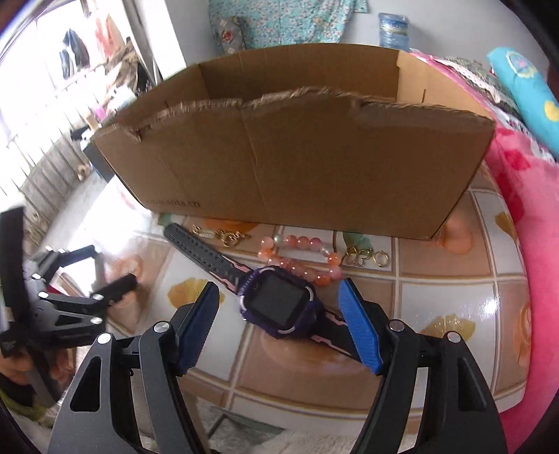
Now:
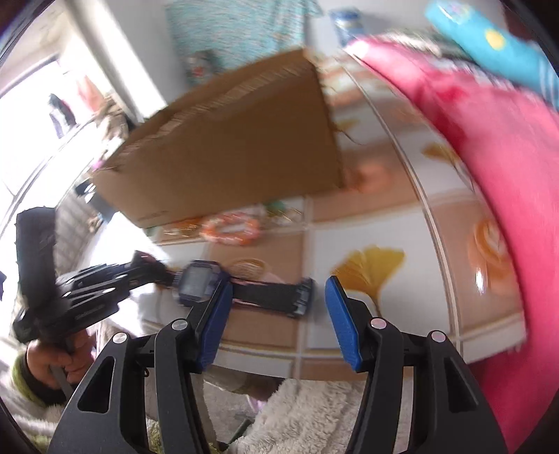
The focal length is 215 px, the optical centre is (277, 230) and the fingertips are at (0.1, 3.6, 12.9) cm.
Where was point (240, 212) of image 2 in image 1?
[314, 237]
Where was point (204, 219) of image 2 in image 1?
[254, 228]
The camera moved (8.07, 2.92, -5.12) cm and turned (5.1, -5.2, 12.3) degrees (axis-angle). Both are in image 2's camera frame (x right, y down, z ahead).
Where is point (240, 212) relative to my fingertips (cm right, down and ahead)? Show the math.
In image 1: (314, 237)
Lens distortion: small
With the camera's turn undone = (314, 237) rotated by (-5.1, 5.2, -12.3) degrees = (337, 246)
Shift in x = 337 - 240 = 97 px
Pixels from centre = 337 - 277 = 60 px
Depth = (focal length * move right - pixels from centre * move ahead) / shift = (215 * 8.07 - 60 * (-5.12)) / 97 = (1735.05 - (-307.2)) / 97 = 2042.25 / 97 = 21.1 cm
Right of the camera = (x - centre x) * depth / focal length = (240 - 277) * 21.1 / 215 = -3.6 cm
Down from the camera = (y - centre y) * depth / focal length = (212 - 230) * 21.1 / 215 = -1.8 cm
From the fingertips = (right, down, depth) - fingertips = (-3.6, -1.8, 21.1) - (0.1, 3.6, 12.9) = (-3.7, -5.4, 8.2) cm
Between the fingers? no
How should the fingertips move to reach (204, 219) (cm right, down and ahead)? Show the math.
In image 1: (254, 228)
Lens distortion: small
With the camera's turn undone = (254, 228) rotated by (-5.1, 5.2, -12.3) degrees = (276, 250)
Shift in x = 276 - 204 = 72 px
Pixels from centre = 276 - 277 = -1 px
Depth = (focal length * move right - pixels from centre * move ahead) / shift = (215 * 8.07 - (-1) * (-5.12)) / 72 = (1735.05 - 5.12) / 72 = 1729.93 / 72 = 24.0 cm
Right of the camera ~ -8.5 cm
Down from the camera ~ -1.3 cm
From the fingertips = (right, down, depth) - fingertips = (-8.5, -1.3, 24.0) - (0.1, 3.6, 12.9) = (-8.6, -4.9, 11.1) cm
Between the fingers? no
